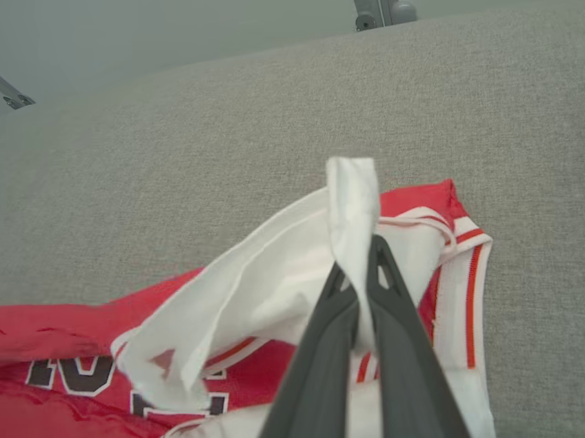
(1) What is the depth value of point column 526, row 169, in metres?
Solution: 0.173 m.
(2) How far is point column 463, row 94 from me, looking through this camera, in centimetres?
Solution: Roughly 21.9 cm from the viewpoint.
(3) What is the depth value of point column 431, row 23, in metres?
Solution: Close to 0.295 m.
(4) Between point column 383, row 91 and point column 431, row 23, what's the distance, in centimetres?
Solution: I'd say 11.2 cm.
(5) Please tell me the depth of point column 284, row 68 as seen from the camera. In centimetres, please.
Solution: It's about 32.6 cm away.
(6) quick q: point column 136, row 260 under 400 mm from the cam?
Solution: yes
